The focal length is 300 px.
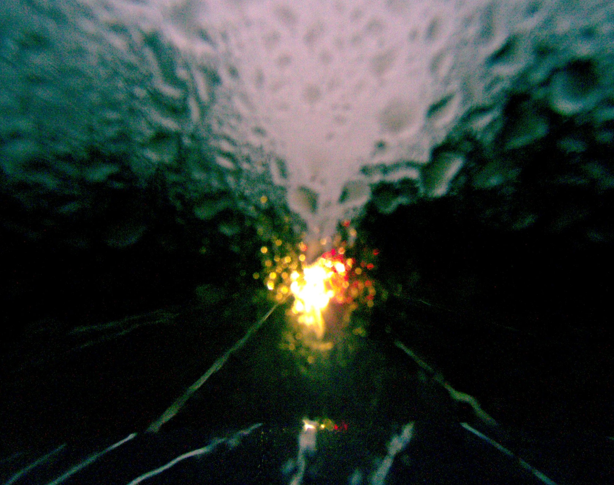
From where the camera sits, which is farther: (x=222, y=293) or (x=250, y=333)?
(x=222, y=293)

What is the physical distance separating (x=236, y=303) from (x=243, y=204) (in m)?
16.4

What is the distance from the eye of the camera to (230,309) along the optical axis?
13.9 metres

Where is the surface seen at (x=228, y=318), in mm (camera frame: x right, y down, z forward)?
(-3052, 2920, 11324)

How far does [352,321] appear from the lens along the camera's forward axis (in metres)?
9.04

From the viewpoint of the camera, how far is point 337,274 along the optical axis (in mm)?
46634

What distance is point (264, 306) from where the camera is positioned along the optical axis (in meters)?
14.1

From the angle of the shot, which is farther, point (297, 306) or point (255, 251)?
point (255, 251)

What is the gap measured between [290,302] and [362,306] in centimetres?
423

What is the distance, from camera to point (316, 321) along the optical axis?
9.21 m

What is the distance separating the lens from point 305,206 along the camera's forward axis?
80.7m

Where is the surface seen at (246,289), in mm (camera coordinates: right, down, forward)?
(-5724, 4433, 28134)

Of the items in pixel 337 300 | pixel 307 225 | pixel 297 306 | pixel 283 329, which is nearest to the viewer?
pixel 283 329

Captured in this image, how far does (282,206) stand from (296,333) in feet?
128

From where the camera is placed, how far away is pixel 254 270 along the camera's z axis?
4117 cm

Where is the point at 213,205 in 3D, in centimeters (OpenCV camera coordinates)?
(-783, -304, 2563)

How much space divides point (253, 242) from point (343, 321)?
33075mm

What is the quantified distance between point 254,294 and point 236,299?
2877mm

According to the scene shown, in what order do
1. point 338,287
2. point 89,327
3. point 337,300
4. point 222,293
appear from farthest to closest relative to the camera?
point 338,287 > point 222,293 > point 337,300 > point 89,327

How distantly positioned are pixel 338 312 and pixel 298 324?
270cm

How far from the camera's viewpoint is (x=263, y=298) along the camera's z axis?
18.8 metres

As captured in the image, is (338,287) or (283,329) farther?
(338,287)

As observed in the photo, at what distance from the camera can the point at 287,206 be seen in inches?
1820
